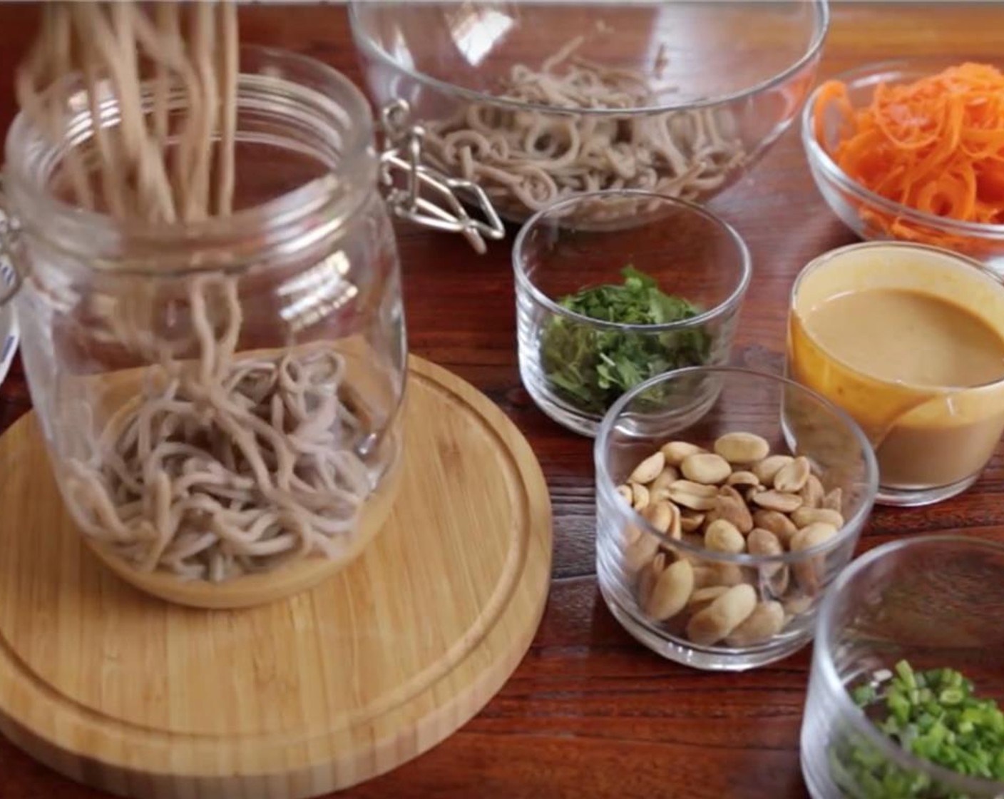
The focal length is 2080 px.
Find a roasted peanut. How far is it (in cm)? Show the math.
Pixel: (722, 615)
Edge pixels: (691, 640), (754, 590)
Size in the image = sqrt((754 - 691)^2 + (640 - 590)^2) = 80 px
Real size: about 2.2 cm
Depth = focal length * real size / size in the image = 2080 * 2.2 / 80 = 57.2 cm
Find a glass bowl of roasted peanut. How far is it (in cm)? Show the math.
Pixel: (727, 511)
Edge pixels: (691, 665), (760, 373)
Size in the image = sqrt((760 - 691)^2 + (665 - 373)^2) = 300 px
Real size: about 8.5 cm
Depth = focal length * real size / size in the image = 2080 * 8.5 / 300 = 58.9 cm
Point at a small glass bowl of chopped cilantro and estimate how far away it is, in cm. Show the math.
Pixel: (622, 299)
Edge pixels: (521, 367), (728, 224)
Size in the image = sqrt((728 - 521)^2 + (367 - 224)^2) = 252 px
Real size: about 8.1 cm
Depth = focal length * real size / size in the image = 2080 * 8.1 / 252 = 66.9 cm
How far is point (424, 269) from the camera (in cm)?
70.8
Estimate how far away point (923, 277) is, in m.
0.66
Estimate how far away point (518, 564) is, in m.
0.60
